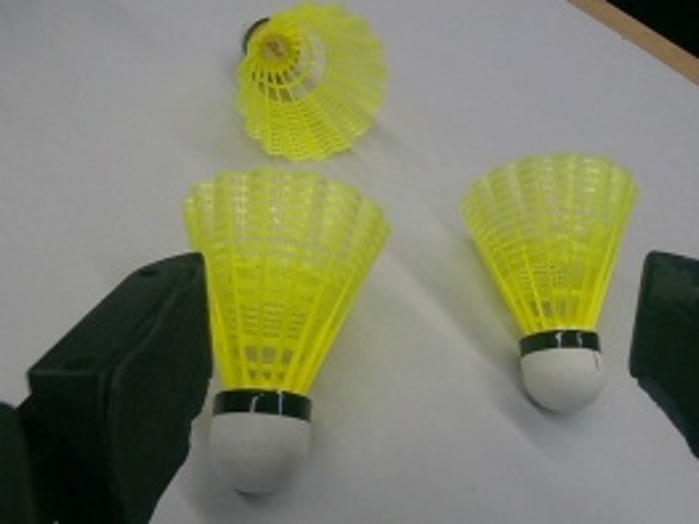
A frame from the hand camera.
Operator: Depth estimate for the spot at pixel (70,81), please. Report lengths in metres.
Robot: roughly 0.254 meters
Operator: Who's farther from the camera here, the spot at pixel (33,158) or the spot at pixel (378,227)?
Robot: the spot at pixel (33,158)
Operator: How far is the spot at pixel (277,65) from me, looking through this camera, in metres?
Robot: roughly 0.269 meters
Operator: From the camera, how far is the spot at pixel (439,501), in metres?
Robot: roughly 0.170 meters
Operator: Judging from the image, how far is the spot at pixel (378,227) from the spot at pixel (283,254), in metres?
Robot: roughly 0.031 meters
